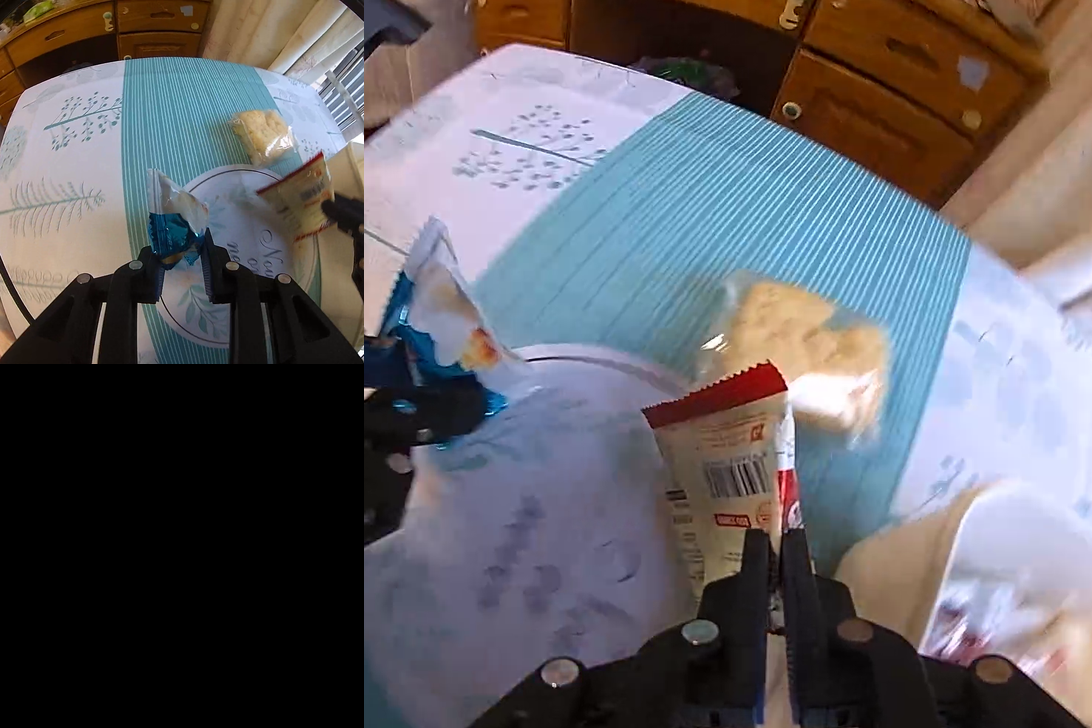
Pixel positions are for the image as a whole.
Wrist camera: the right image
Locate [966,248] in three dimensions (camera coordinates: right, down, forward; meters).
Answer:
(0.167, -0.087, 0.284)

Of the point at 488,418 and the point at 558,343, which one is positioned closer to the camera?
the point at 488,418

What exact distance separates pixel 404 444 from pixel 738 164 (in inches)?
9.53

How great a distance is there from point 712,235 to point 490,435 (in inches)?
5.93

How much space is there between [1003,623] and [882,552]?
11.6 centimetres

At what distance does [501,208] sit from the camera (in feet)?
0.741

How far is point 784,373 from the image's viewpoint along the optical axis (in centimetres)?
17.7

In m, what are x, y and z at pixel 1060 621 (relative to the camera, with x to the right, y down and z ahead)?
(0.187, 0.141, 0.173)

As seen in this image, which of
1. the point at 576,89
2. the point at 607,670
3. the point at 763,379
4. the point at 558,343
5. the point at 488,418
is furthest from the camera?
the point at 576,89

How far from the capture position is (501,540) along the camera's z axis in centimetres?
15.8

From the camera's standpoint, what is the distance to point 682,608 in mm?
160

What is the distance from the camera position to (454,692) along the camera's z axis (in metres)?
0.125

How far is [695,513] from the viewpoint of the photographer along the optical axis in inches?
5.86

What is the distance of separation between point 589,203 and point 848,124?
628 millimetres

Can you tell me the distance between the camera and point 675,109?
28.6cm

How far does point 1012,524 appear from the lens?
0.120m

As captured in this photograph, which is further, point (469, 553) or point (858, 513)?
point (858, 513)
